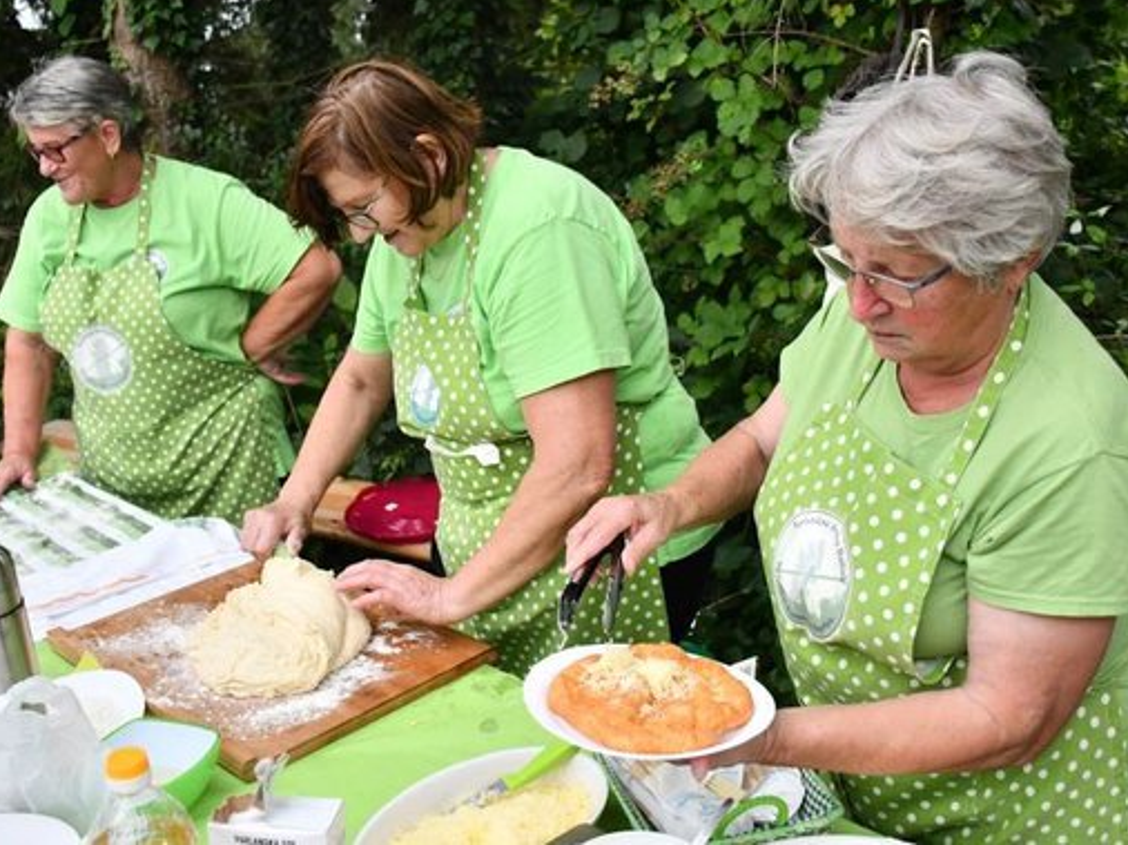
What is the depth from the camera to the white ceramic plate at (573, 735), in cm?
136.6
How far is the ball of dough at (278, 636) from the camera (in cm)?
194.6
